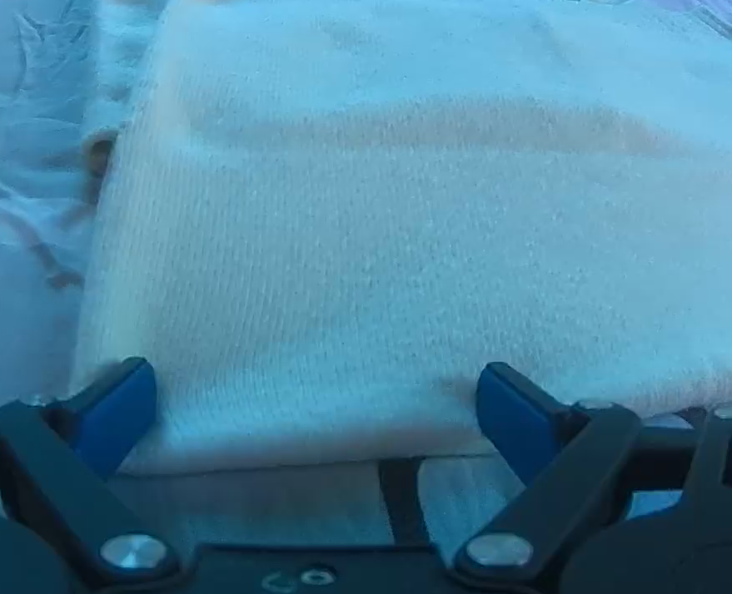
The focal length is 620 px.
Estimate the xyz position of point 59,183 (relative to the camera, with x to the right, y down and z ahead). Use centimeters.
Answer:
(-10.6, -3.8, 19.5)

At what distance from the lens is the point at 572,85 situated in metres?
0.259

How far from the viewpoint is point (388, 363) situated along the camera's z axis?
16.3 centimetres

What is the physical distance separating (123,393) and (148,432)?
0.018 m

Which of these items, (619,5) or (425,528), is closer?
(425,528)

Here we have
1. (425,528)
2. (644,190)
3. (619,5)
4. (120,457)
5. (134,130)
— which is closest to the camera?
(120,457)

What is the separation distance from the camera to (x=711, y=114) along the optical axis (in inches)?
11.02

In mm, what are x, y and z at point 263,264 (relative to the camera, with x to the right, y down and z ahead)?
(-29, -9, 178)

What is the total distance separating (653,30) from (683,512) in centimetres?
35.1

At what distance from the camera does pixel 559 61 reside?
10.80 inches

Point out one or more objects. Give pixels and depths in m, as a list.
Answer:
- cream knitted garment (460,196): 0.210 m

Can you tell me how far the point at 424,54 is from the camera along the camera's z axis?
0.260m

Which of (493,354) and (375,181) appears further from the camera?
(375,181)

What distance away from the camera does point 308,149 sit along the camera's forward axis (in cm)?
21.3

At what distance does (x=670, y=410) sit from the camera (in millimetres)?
167

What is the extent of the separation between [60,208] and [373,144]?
11.2 centimetres

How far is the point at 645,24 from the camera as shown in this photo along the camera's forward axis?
1.104ft

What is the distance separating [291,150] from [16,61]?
15.4 centimetres
